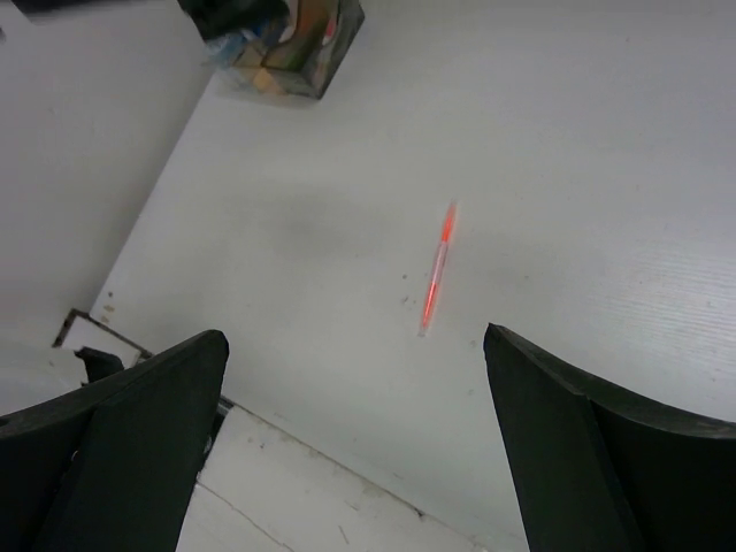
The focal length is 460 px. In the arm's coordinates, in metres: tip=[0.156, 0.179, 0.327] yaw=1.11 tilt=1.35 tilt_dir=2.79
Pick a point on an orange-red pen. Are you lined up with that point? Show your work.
Orange-red pen: at (443, 247)
Spot straight below the gripper: (526, 435)
Error right in the image ≈ -0.054 m
Error up in the image ≈ 0.195 m
Image right, in the arm's axes = (cos(yaw), sin(yaw)) = (cos(1.11), sin(1.11)) = (0.445, 0.896)
Image up, in the arm's axes = (-sin(yaw), cos(yaw)) = (-0.896, 0.445)
Move = error right × image right + error up × image up = -0.054 × (0.445, 0.896) + 0.195 × (-0.896, 0.445) = (-0.199, 0.038) m
Target = tip + move = (0.156, 0.179) + (-0.199, 0.038) = (-0.043, 0.217) m
Distance to move = √((-0.199)² + 0.038²) = 0.203 m
Lined up (within 0.02 m)? 0.203 ≥ 0.02, so no
